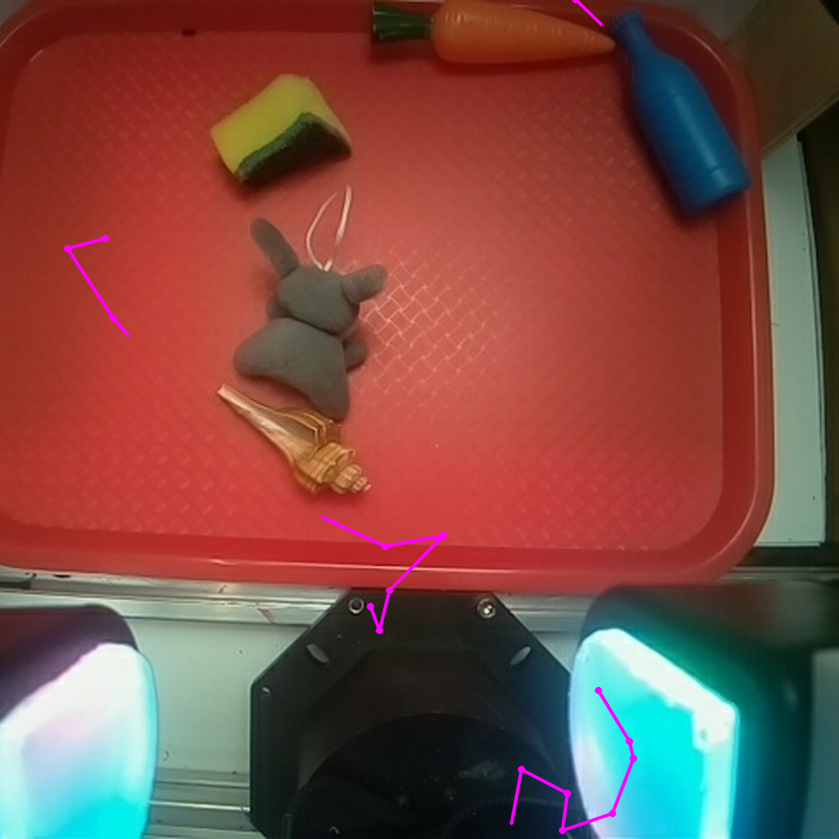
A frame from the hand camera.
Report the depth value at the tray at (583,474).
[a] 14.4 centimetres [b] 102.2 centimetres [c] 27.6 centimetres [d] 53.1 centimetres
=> c
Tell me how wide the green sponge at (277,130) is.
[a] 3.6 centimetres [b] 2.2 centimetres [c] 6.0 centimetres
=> a
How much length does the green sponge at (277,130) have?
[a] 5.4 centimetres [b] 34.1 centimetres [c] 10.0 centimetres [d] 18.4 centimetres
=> a
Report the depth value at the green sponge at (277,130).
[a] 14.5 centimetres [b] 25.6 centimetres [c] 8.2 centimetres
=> b
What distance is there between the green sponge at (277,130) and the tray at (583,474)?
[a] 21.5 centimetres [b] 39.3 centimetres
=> a
